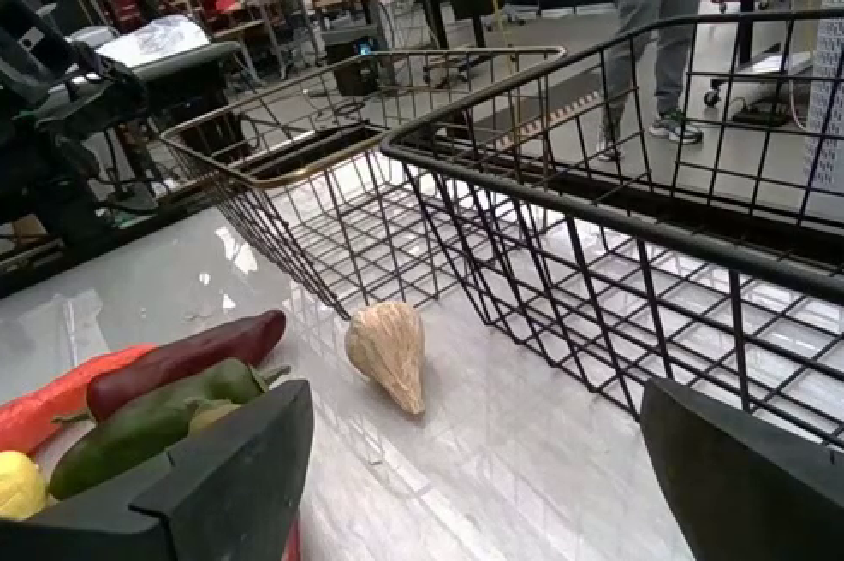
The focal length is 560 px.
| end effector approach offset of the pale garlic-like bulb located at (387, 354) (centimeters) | 18.3 |
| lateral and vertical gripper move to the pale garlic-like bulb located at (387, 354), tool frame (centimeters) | left: 3.0, then down: 7.5 |
